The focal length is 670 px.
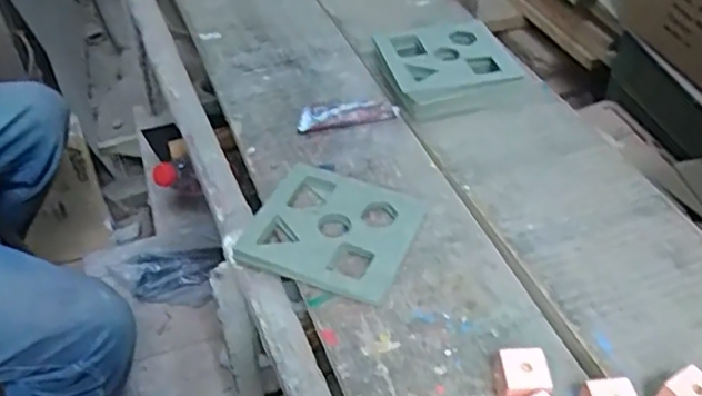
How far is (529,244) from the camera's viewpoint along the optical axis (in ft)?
1.920

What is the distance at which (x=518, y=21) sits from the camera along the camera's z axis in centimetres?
182.9

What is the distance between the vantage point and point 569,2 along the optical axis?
1.604 metres

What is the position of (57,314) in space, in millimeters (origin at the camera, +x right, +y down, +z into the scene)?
(-287, 113, 650)

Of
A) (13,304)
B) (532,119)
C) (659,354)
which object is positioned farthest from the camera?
(532,119)

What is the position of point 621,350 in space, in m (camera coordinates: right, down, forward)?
(0.207, 0.117, 0.509)

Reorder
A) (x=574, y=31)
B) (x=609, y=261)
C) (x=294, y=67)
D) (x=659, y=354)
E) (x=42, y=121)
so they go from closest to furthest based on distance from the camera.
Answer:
1. (x=659, y=354)
2. (x=609, y=261)
3. (x=294, y=67)
4. (x=42, y=121)
5. (x=574, y=31)

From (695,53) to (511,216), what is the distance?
2.688 ft

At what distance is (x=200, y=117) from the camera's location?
0.749 metres

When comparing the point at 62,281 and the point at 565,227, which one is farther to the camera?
the point at 62,281

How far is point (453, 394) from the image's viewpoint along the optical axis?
19.23 inches

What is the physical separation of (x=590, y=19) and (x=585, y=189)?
3.609ft

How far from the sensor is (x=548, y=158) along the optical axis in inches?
26.25

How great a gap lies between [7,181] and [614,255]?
79.8 cm

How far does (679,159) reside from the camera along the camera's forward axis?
1.328 m

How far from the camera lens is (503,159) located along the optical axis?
66.4cm

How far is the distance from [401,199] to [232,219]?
16.5 centimetres

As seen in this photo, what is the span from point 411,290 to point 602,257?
0.172 meters

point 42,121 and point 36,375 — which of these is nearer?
point 36,375

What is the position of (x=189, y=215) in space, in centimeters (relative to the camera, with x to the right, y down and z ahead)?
(-25.5, 2.7, 105.3)

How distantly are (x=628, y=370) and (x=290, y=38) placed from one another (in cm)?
54.8

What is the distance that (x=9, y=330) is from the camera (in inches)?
24.89

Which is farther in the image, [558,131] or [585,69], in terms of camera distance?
[585,69]
